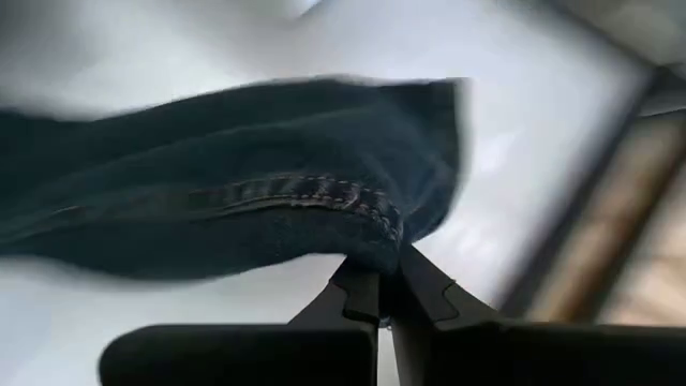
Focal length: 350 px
lens-to-spot at 393,272 distance - 8.3 centimetres
measured depth of the spot at 453,70 - 31.6 centimetres
more distant: the spot at 446,313 or the spot at 561,237 - the spot at 561,237
distance camera to the spot at 528,168 - 30.9 centimetres
depth reading for the spot at 262,26 - 31.7 centimetres
